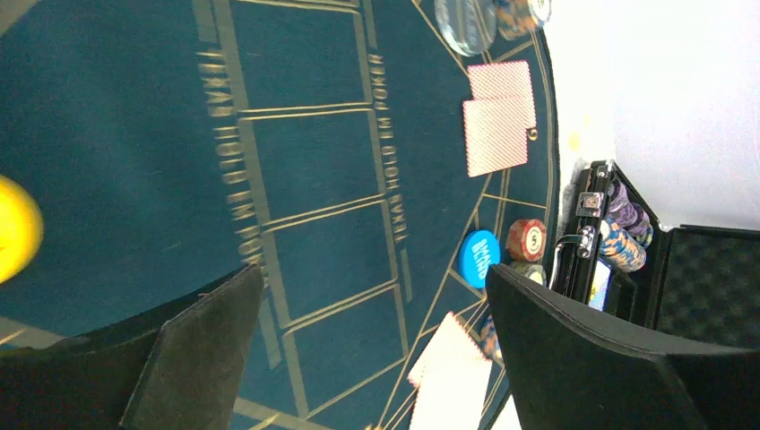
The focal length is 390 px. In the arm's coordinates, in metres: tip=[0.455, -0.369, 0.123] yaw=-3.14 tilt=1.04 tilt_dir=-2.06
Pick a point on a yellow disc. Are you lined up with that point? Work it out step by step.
Yellow disc: at (20, 210)
Where the gripper would land, going straight down: (273, 249)
Offset right in the picture: about -0.108 m
Offset up in the picture: about 0.022 m
Picture right, in the arm's axes = (cos(yaw), sin(yaw)) = (cos(-3.14), sin(-3.14)) = (-1.000, -0.002)
Picture up, in the arm's axes = (-sin(yaw), cos(yaw)) = (0.002, -1.000)
Move = offset right * picture right + offset up * picture up = -0.108 * (-1.000, -0.002) + 0.022 * (0.002, -1.000) = (0.108, -0.022) m
Goal = tip + move = (0.455, -0.369) + (0.108, -0.022) = (0.563, -0.391) m
Distance to move = sqrt(0.108^2 + (-0.022)^2) = 0.110 m
Lined up (within 0.02 m)? 0.110 >= 0.02, so no
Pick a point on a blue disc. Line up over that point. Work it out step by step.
Blue disc: at (479, 251)
Where the gripper would land, going straight down: (273, 249)
Offset right in the picture: about 0.183 m
Offset up in the picture: about -0.009 m
Picture right, in the arm's axes = (cos(yaw), sin(yaw)) = (cos(-3.14), sin(-3.14)) = (-1.000, -0.002)
Picture up, in the arm's axes = (-sin(yaw), cos(yaw)) = (0.002, -1.000)
Move = offset right * picture right + offset up * picture up = 0.183 * (-1.000, -0.002) + (-0.009) * (0.002, -1.000) = (-0.183, 0.009) m
Goal = tip + move = (0.455, -0.369) + (-0.183, 0.009) = (0.272, -0.360) m
Distance to move = sqrt((-0.183)^2 + 0.009^2) = 0.183 m
Already lined up (within 0.02 m)? 0.183 >= 0.02, so no
